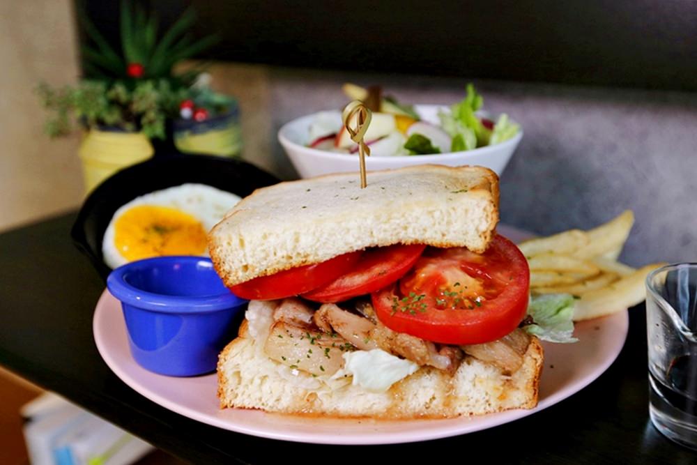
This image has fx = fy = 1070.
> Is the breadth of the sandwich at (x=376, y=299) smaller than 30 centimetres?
yes
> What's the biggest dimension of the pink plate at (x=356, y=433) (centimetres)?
Maybe 20.5 centimetres.
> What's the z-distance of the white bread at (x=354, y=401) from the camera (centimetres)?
Maybe 43.8 centimetres.
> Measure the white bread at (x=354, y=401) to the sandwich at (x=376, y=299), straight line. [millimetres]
About 43 millimetres.
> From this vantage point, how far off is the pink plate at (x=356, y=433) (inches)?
Looks like 16.5 inches.
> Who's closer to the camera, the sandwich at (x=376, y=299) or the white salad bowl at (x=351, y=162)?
The sandwich, I think.
